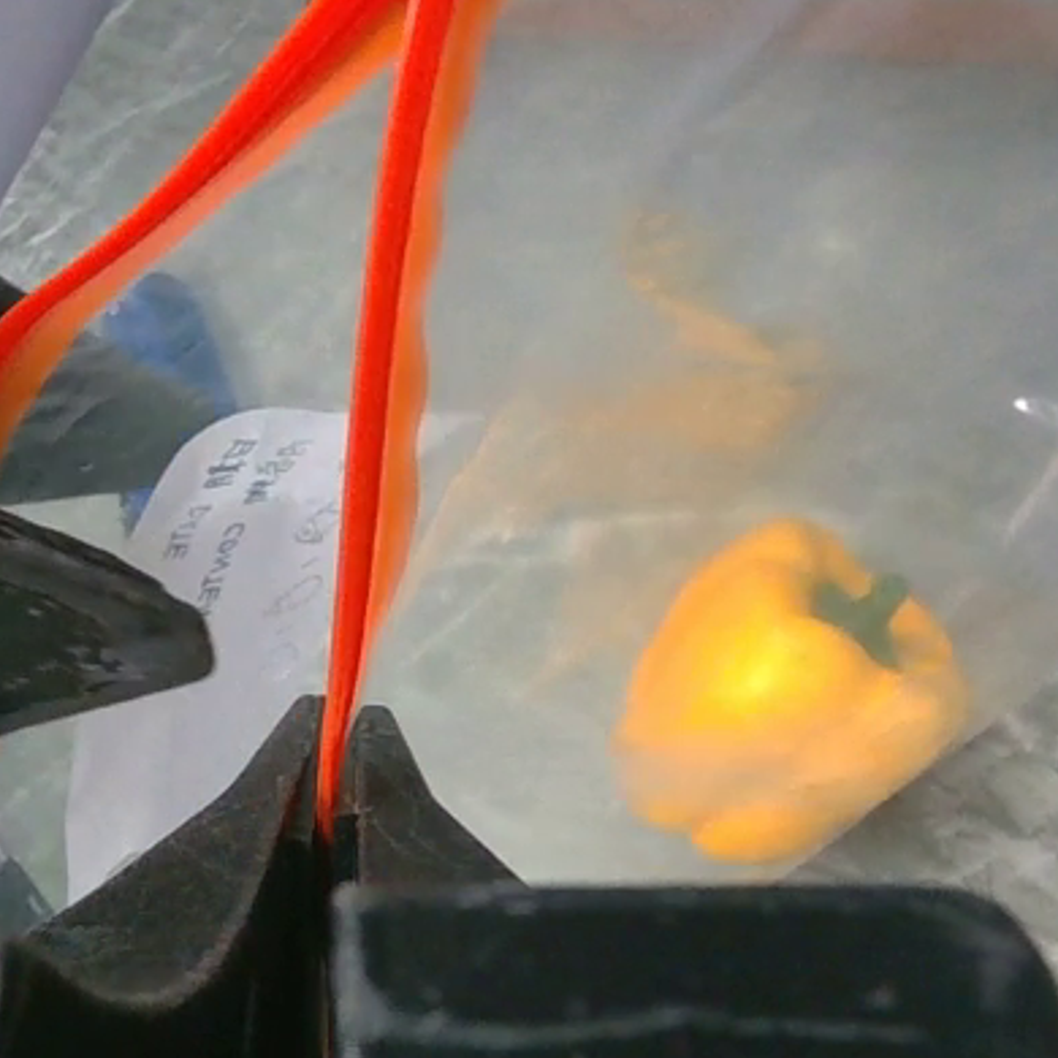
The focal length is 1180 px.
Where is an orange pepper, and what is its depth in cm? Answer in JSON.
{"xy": [834, 698], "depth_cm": 32.3}
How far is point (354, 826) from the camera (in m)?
0.098
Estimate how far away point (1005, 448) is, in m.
0.336
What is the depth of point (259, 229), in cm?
51.4
